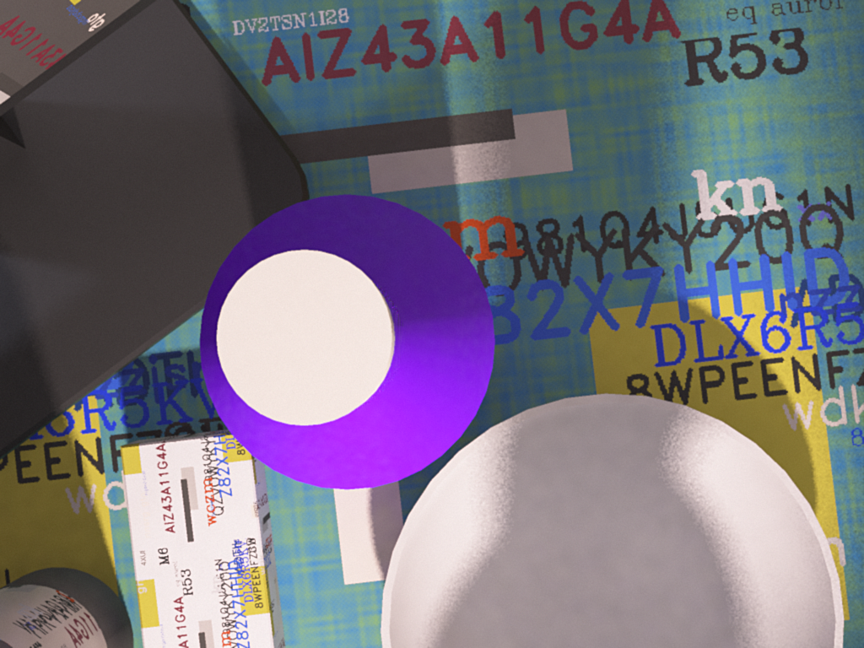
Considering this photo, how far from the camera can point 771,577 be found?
0.51 meters

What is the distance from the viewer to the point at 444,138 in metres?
0.53

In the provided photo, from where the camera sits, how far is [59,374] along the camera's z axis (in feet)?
1.70

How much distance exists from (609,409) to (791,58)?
162mm

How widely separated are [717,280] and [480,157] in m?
0.11

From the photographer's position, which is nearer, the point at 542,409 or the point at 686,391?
the point at 542,409

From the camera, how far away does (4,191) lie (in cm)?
52.1

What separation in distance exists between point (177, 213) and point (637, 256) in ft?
0.60

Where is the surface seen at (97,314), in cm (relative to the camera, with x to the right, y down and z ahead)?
(-13.0, -0.4, 52.0)

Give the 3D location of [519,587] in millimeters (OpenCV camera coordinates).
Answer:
(34, 103, 523)

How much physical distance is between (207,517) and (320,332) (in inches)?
11.12

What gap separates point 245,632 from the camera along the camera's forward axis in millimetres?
493

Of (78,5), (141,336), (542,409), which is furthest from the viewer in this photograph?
(141,336)

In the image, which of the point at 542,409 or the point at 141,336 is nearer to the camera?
the point at 542,409

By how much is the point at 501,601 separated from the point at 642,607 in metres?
0.06

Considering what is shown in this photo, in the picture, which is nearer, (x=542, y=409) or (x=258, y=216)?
(x=542, y=409)

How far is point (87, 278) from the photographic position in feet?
1.71

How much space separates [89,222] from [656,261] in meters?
0.22

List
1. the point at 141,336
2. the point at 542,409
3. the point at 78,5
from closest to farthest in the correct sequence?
the point at 78,5
the point at 542,409
the point at 141,336

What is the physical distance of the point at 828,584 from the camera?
19.16 inches

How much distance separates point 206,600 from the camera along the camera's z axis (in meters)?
0.49

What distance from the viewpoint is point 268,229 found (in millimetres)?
335

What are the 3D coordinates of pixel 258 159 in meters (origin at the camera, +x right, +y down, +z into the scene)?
(-0.068, -0.064, 0.521)
